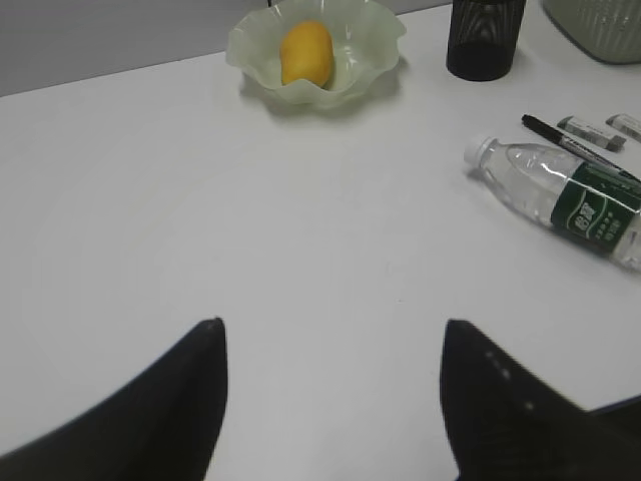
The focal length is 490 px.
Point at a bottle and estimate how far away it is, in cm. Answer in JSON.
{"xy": [582, 199], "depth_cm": 39.7}
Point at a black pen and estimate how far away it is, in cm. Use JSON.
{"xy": [539, 127], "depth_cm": 51.8}
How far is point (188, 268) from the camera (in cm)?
44.4
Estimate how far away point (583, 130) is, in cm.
50.6
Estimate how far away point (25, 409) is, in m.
0.369
